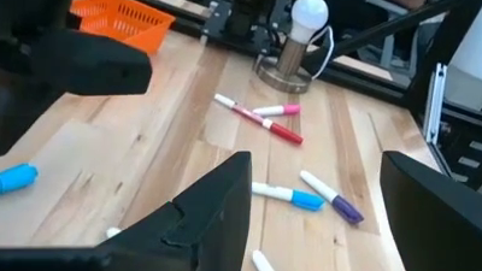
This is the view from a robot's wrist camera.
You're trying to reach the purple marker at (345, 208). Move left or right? Right.
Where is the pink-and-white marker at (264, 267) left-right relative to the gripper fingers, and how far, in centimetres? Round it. 3 centimetres to the left.
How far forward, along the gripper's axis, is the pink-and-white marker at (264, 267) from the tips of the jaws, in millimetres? About 164 millimetres.
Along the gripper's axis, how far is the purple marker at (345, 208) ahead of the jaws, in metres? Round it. About 0.27 metres.
